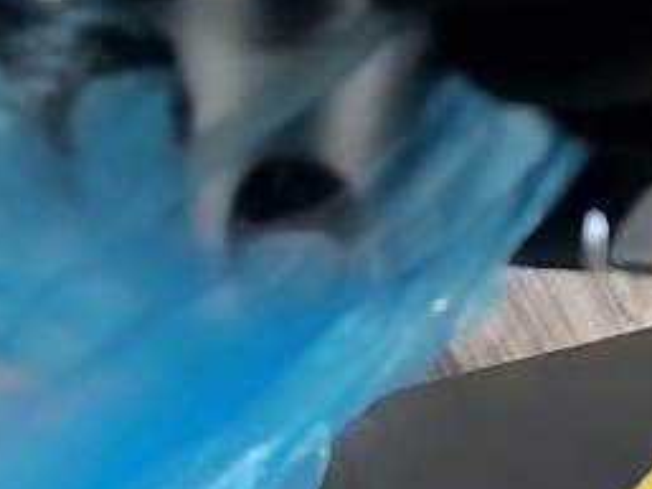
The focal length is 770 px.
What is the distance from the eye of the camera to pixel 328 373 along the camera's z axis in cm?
7.5

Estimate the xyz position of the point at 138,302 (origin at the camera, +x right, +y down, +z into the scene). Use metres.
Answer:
(-0.017, 0.005, 0.067)

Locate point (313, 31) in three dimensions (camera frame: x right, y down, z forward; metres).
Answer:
(-0.002, -0.019, 0.075)

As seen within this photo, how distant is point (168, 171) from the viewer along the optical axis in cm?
7.8

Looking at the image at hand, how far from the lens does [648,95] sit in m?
0.071

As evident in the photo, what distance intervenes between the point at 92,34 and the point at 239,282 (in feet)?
0.088

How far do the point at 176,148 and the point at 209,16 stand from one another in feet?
0.041

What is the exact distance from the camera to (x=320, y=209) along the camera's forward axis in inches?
3.32

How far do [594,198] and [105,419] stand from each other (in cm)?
5.9

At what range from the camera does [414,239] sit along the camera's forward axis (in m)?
0.090

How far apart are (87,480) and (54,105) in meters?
0.036

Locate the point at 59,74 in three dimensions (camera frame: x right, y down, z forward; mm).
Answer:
(-25, -16, 73)

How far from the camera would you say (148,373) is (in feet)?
0.220

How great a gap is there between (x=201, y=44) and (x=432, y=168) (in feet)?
0.091

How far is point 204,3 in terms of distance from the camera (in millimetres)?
73

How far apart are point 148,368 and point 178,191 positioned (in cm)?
2.0

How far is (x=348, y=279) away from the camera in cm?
7.7

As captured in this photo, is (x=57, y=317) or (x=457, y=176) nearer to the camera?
(x=57, y=317)

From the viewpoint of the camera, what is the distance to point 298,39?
76 millimetres
